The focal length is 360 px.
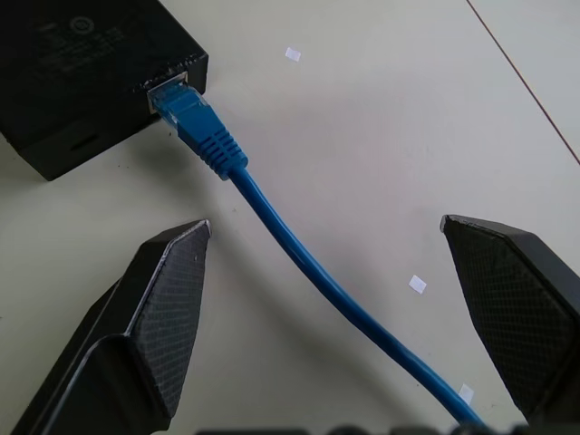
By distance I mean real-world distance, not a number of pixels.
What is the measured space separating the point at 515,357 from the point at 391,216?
0.068 m

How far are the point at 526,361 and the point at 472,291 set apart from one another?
0.071 feet

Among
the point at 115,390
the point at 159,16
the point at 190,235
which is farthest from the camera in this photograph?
the point at 159,16

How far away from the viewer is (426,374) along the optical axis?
96 mm

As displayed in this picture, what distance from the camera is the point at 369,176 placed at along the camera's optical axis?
0.136 metres

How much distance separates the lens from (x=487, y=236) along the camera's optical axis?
0.259 feet

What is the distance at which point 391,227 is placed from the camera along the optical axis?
12.9 centimetres

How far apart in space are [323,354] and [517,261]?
0.195 ft

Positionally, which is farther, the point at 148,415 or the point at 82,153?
the point at 82,153

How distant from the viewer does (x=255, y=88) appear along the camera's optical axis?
5.43 inches

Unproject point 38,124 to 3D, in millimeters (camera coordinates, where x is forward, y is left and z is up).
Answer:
(94, 66, 25)

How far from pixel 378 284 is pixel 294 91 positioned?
0.266 feet

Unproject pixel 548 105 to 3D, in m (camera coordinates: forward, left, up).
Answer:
(0.189, -0.141, 0.060)

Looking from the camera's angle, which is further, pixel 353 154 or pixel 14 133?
pixel 353 154

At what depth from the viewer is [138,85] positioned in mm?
106

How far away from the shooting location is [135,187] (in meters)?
0.115

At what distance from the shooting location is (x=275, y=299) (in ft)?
0.355

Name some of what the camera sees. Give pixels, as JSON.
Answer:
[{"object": "limp blue Ethernet cable", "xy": [300, 263]}]
